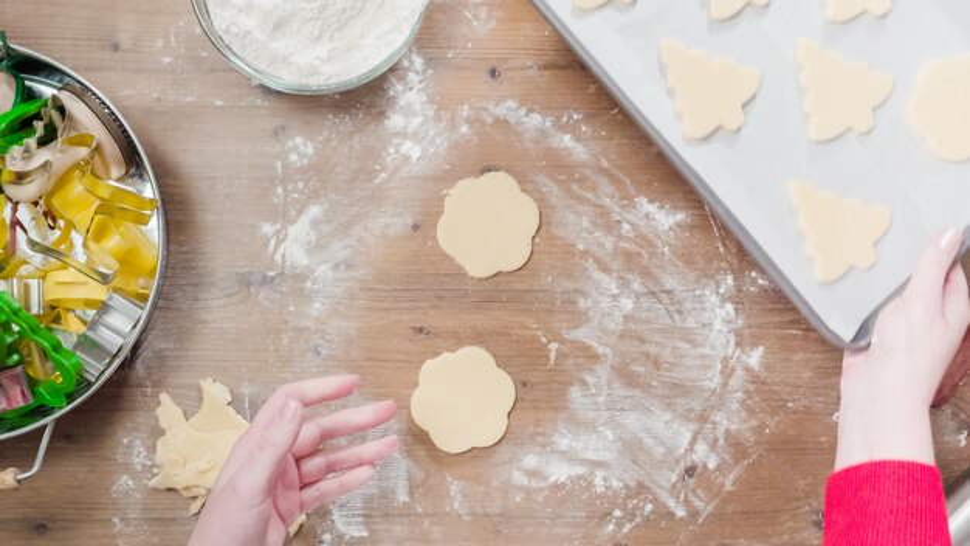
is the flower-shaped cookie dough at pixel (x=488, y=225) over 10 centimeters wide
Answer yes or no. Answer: no
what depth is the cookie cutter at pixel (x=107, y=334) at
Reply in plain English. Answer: Around 95.4 centimeters.
